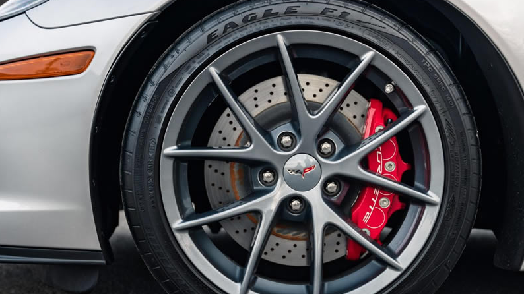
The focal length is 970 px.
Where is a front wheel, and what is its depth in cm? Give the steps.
Location: (299, 168)
Opposite edges: (125, 187), (477, 148)
Size in pixels = sqrt((477 - 125)**2 + (187 - 148)**2) = 354 px
True size ~ 64.5 cm
Depth = focal length * true size / size in pixels = 970 * 64.5 / 354 = 176.7 cm
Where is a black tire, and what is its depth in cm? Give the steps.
Location: (196, 62)
Opposite edges: (124, 201), (473, 132)
Size in pixels = sqrt((473 - 124)**2 + (201 - 132)**2) = 356 px
True size ~ 64.6 cm
Depth = focal length * true size / size in pixels = 970 * 64.6 / 356 = 176.0 cm
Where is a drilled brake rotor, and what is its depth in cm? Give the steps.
Location: (241, 184)
Opposite edges: (262, 258), (299, 74)
Size in pixels = sqrt((299 - 262)**2 + (258 - 74)**2) = 188 px
True size ~ 35.8 cm
Depth = focal length * true size / size in pixels = 970 * 35.8 / 188 = 184.7 cm
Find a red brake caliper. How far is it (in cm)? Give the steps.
Location: (371, 196)
Opposite edges: (359, 258), (381, 101)
Size in pixels = sqrt((381 - 359)**2 + (258 - 101)**2) = 159 px
True size ~ 30.0 cm
Depth = focal length * true size / size in pixels = 970 * 30.0 / 159 = 183.0 cm
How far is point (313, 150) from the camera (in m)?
1.749
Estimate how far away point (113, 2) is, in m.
1.753
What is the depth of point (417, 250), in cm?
176.4
